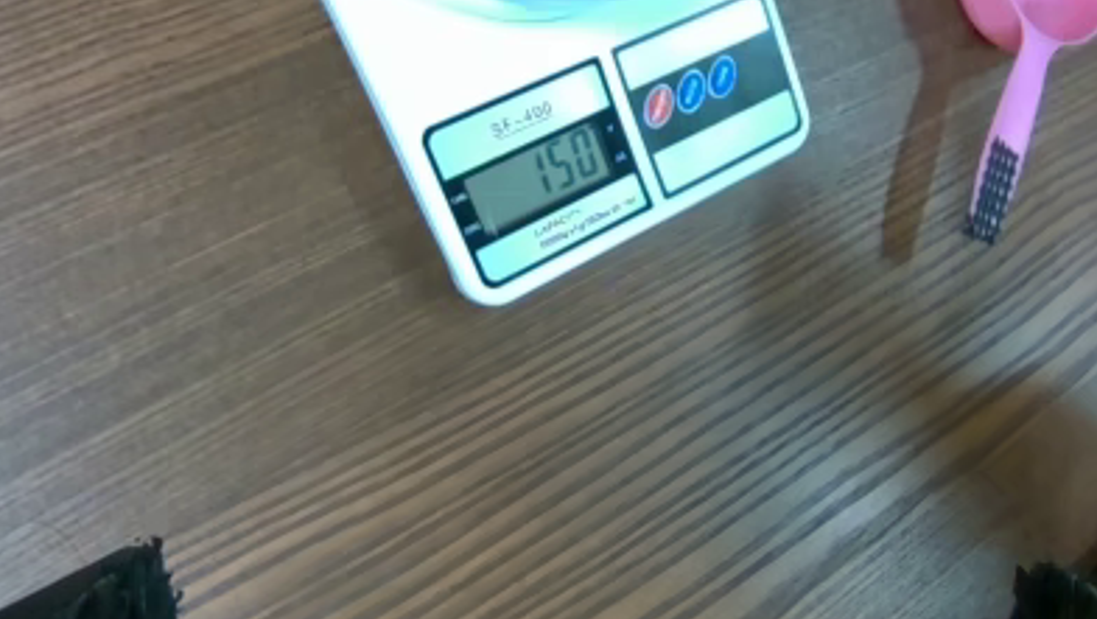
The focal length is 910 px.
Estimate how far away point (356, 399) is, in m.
0.291
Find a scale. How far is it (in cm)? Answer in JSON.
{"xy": [575, 116], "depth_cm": 30.2}
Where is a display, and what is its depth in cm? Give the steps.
Location: (555, 169)
Opposite edges: (477, 209), (600, 148)
Span in pixels = √((600 - 477)² + (209 - 148)²) = 137 px
Actual span ≈ 4.7 cm
Depth = focal length · actual span / span in pixels = 910 · 4.7 / 137 = 31.2 cm
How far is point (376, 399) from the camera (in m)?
0.294
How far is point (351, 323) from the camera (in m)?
0.291
